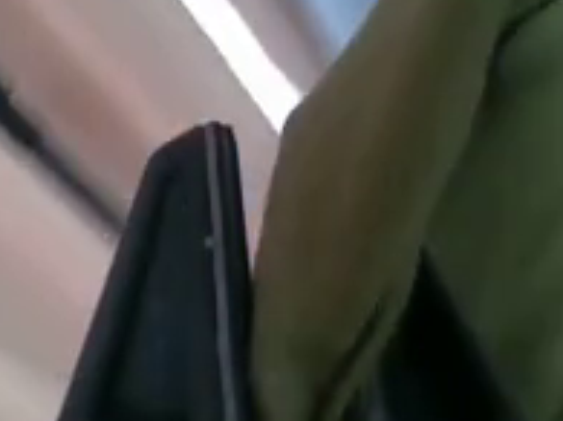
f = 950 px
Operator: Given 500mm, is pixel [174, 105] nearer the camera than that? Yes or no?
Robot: no
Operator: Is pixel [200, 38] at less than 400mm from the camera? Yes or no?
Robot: no
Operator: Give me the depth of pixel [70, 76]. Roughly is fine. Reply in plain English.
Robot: Pixel [70, 76] sits about 904mm away.
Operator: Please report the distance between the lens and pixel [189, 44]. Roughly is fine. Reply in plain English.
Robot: Pixel [189, 44] sits about 889mm away.
